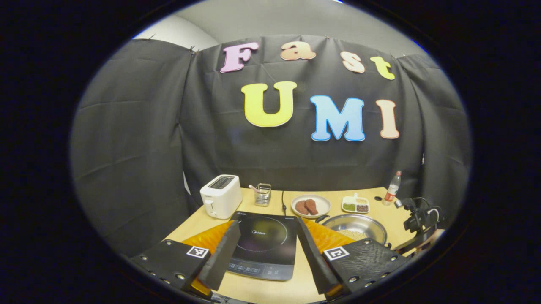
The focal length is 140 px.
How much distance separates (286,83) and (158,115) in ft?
2.949

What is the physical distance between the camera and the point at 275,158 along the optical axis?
870mm

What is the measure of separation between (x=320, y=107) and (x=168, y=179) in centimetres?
116.2

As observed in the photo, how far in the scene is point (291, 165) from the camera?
86.7 cm

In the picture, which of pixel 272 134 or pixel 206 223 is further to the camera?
pixel 272 134

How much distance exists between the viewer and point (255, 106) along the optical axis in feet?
2.609

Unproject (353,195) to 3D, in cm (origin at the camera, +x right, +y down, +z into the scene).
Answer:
(55.1, 30.4, 73.2)

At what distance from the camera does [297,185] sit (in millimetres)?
891

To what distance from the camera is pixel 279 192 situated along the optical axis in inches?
33.86

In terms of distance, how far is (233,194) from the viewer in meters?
0.634

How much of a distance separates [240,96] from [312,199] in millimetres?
863

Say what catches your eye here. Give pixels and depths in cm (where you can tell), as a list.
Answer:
- pot (357,226): 40.5 cm
- white toaster (220,196): 53.0 cm
- small wire rack (263,194)
- cooktop (264,242): 37.5 cm
- water bottle (393,187)

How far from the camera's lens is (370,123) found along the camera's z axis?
2.383ft

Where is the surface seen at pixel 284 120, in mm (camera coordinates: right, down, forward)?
(87, -238, 792)

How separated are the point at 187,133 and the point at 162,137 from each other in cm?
21.4

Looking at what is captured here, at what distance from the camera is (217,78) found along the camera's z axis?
78.8cm

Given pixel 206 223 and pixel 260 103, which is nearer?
pixel 206 223
